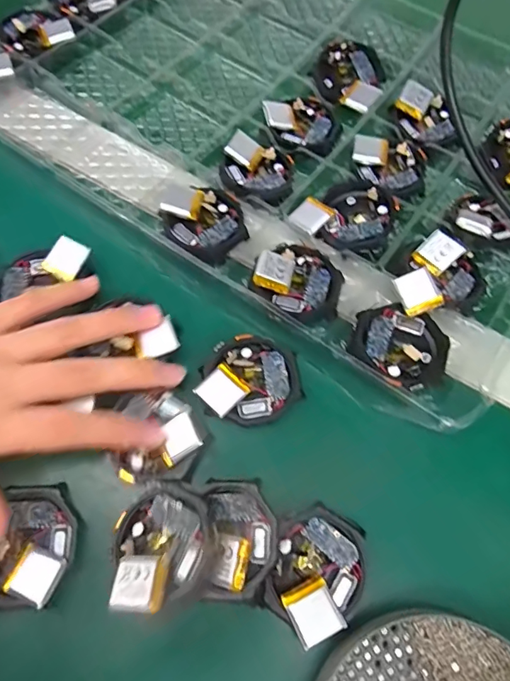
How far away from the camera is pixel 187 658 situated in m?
0.262

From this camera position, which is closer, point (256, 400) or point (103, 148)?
point (256, 400)

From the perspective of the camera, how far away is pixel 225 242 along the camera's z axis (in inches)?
11.13

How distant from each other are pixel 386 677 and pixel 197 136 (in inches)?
13.09

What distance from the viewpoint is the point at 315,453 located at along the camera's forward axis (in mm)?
266

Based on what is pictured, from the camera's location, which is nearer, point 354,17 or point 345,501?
point 345,501

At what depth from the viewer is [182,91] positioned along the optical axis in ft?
1.154

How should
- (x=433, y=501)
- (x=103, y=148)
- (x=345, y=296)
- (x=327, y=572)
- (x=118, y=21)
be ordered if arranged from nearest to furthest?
(x=327, y=572) → (x=433, y=501) → (x=345, y=296) → (x=103, y=148) → (x=118, y=21)

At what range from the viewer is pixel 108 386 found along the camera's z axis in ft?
0.775

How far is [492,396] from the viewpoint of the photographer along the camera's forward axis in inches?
10.25

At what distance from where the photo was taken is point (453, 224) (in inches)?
11.46

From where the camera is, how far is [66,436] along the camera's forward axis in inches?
8.79

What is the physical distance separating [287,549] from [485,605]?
0.098 metres

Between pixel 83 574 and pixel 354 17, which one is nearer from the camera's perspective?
pixel 83 574

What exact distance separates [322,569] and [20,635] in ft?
0.562

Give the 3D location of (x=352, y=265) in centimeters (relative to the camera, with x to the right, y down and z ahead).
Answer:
(6.1, -4.7, 29.2)

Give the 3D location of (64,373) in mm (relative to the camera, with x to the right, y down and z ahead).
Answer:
(-92, 16, 227)

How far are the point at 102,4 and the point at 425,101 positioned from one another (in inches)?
10.31

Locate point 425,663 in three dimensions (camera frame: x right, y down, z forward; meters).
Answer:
(0.075, 0.143, 0.207)

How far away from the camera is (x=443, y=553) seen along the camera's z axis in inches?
9.46

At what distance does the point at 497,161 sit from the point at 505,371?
0.155 m

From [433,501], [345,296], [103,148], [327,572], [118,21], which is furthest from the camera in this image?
[118,21]

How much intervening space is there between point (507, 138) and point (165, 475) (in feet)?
1.039
